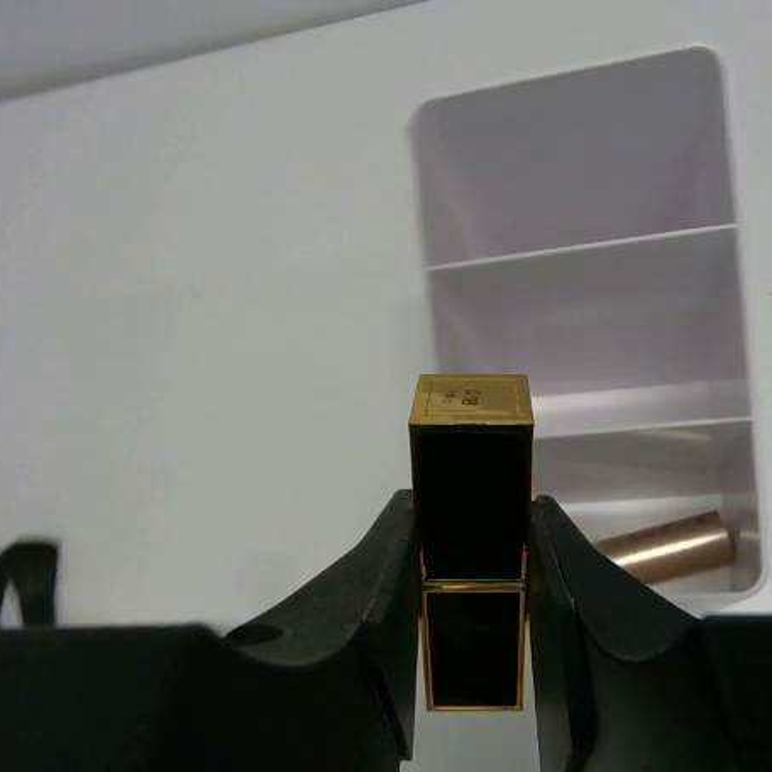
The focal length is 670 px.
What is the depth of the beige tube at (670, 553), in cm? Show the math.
Real size ≈ 1.9 cm
Opposite edges: (663, 525), (676, 577)
Size in the image = √((676 - 663)² + (577 - 525)²) = 54 px
Distance = focal length × real size / size in the image = 670 × 1.9 / 54 = 23.6 cm
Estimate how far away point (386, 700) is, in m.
0.081
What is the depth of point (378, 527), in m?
0.122
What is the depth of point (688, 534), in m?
0.235
